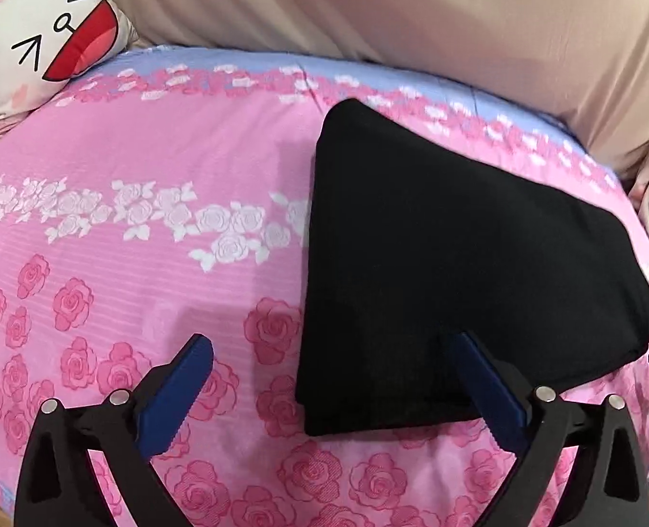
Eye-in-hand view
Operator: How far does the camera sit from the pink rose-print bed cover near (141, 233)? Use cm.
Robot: 17.7 cm
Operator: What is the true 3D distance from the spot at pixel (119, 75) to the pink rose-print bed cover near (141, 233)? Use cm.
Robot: 40.0 cm
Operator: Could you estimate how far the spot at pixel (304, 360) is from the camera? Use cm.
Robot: 14.3 cm
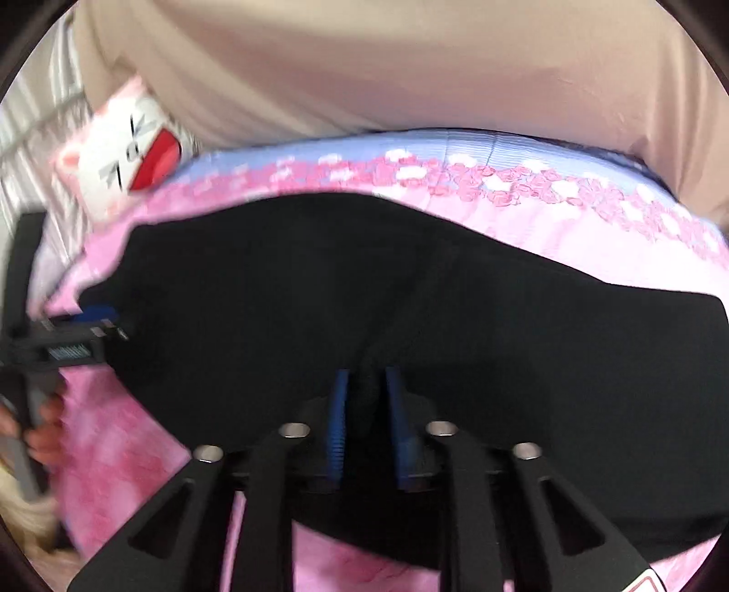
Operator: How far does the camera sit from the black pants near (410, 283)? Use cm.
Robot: 17.5 cm
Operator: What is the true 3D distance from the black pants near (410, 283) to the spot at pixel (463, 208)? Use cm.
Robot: 12.4 cm
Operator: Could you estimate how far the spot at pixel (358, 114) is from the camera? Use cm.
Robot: 36.8 cm
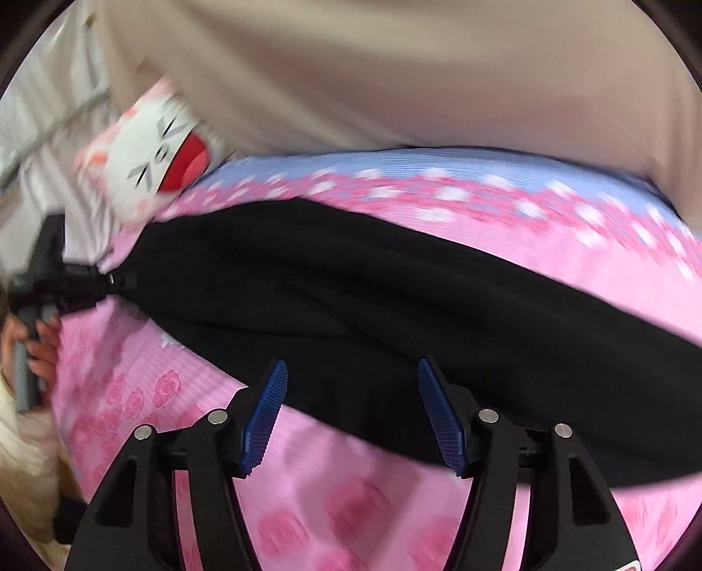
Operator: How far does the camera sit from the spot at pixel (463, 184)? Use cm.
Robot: 31.9 cm
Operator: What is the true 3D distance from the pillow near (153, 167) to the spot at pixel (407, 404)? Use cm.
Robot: 71.3 cm
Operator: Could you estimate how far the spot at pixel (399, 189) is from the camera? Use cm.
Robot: 33.9 cm
